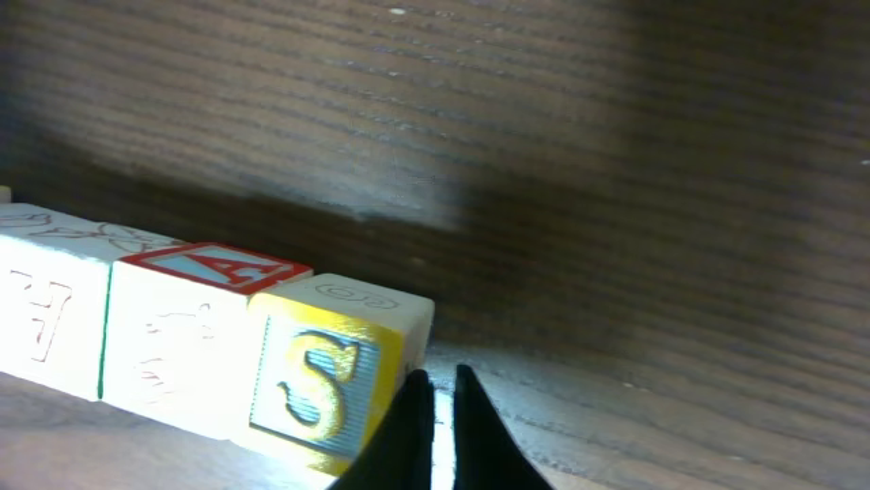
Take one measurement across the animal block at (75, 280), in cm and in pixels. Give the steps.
Actual size: about 3.9 cm
Edge pixels: (48, 386), (90, 222)
Apparent size = sqrt((90 - 48)^2 + (386 - 222)^2) = 169 px
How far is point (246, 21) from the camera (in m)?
0.105
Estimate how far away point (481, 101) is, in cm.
10.1
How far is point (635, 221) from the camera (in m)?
0.100
